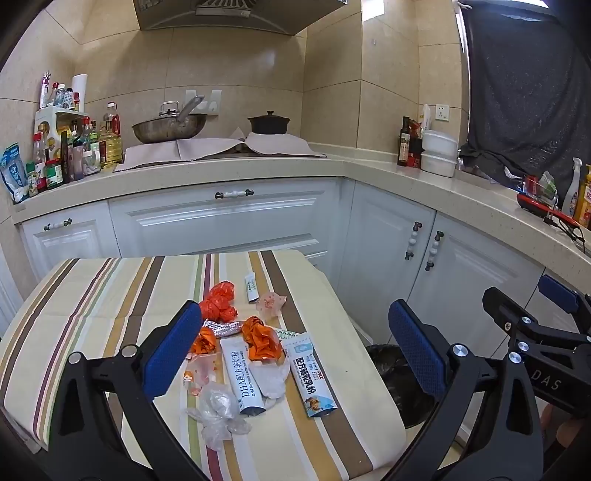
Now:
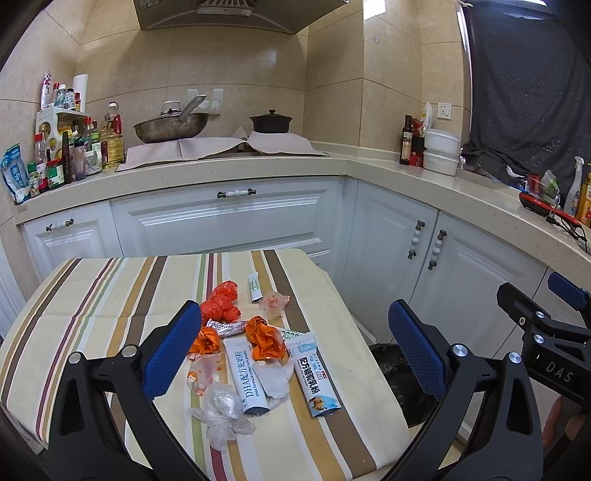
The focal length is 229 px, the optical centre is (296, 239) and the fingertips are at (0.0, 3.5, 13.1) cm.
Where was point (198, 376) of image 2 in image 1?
[195, 375]
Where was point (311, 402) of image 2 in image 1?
[307, 402]
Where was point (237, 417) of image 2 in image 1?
[233, 417]
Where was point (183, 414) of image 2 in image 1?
[179, 413]
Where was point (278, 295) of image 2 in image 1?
[274, 295]
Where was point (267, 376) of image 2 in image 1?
[263, 376]
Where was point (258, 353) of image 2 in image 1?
[254, 354]
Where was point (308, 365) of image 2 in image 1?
[305, 365]
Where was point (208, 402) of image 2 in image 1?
[204, 401]
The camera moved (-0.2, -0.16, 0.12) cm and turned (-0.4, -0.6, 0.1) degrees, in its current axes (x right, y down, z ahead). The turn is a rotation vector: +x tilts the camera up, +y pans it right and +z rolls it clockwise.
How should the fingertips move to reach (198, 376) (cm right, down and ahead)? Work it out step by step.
In image 1: (195, 375)
Lens distortion: too large to triangulate
Depth by eye ≈ 25.3 cm
Right of the camera ≈ -13.4 cm
Down from the camera ≈ 18.8 cm
Offset = (right, down, depth) - fingertips = (-13.4, 18.8, 25.3) - (0.0, 3.5, 13.1) = (-13.4, 15.3, 12.2) cm
If I closed now, would that point be between the fingertips? no
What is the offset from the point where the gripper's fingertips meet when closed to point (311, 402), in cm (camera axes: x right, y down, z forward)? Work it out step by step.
In image 1: (307, 402)
Lens distortion: too large to triangulate
Depth by eye ≈ 22.1 cm
Right of the camera ≈ 1.8 cm
Down from the camera ≈ 19.4 cm
Offset = (right, down, depth) - fingertips = (1.8, 19.4, 22.1) - (0.0, 3.5, 13.1) = (1.8, 15.9, 9.0) cm
If I closed now, would that point be between the fingertips? no
